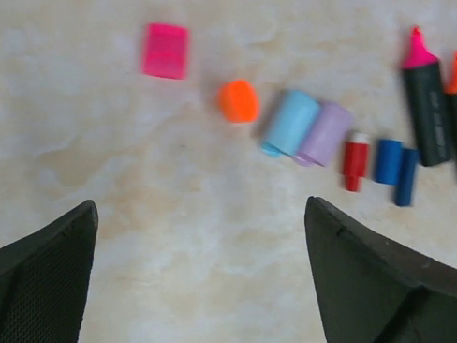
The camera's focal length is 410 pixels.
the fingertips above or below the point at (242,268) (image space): Above.
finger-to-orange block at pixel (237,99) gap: 10.5 cm.
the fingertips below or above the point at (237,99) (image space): Below.
